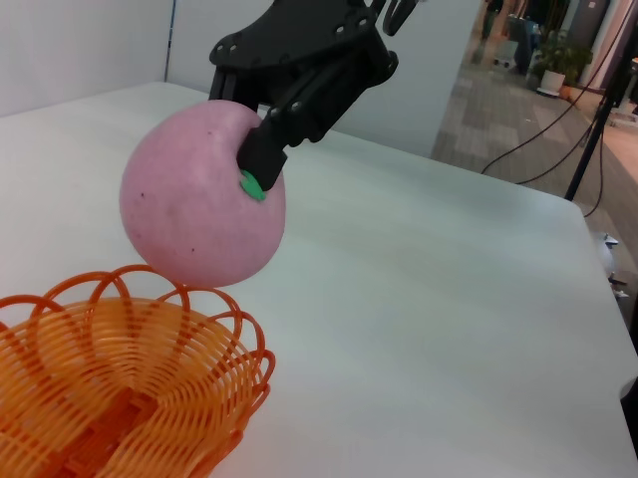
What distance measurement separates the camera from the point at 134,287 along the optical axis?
14.07 inches

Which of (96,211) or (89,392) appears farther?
(96,211)

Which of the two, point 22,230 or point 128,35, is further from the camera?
point 128,35

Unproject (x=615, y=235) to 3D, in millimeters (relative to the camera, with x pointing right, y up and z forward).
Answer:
(1225, 25, 2479)

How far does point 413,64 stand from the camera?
2.418 feet

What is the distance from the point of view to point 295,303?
1.249ft

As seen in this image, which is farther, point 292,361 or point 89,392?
point 292,361

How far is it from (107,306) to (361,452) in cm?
13.7

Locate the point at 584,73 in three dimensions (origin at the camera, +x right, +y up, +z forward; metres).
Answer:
(1.953, 1.213, 4.403)

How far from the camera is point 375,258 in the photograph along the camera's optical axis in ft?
1.522

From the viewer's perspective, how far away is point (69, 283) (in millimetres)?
279

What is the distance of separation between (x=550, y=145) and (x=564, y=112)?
115.1cm

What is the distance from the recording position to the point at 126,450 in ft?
0.806

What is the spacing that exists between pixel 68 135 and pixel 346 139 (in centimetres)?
33.0

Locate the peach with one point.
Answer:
[194,200]

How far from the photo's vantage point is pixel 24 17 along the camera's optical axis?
0.536 metres

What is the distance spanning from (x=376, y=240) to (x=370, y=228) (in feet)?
0.071

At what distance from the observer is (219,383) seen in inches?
10.98
